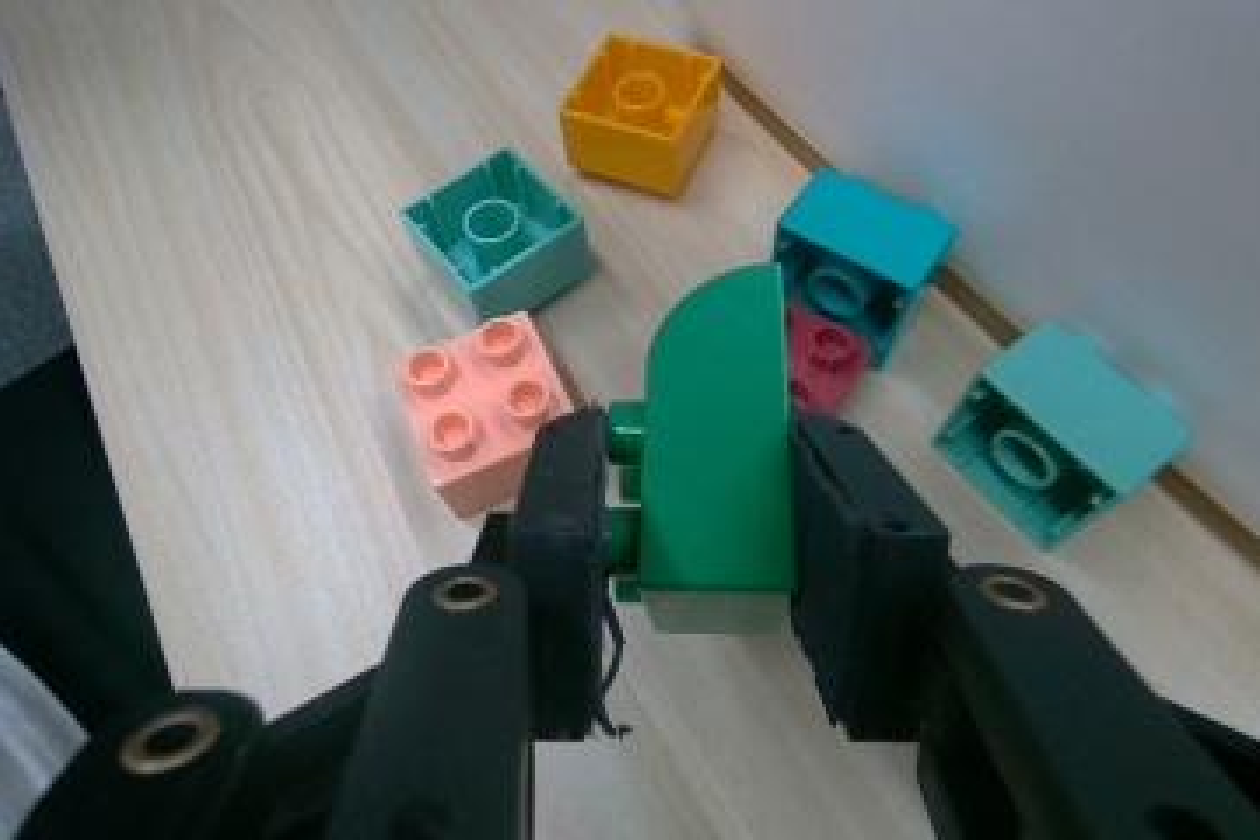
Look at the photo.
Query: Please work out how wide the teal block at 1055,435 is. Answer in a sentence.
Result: The estimated width of the teal block at 1055,435 is 1.2 in.
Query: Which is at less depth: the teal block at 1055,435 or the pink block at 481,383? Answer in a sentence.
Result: Measured from the camera, the closer of the teal block at 1055,435 and the pink block at 481,383 is the teal block.
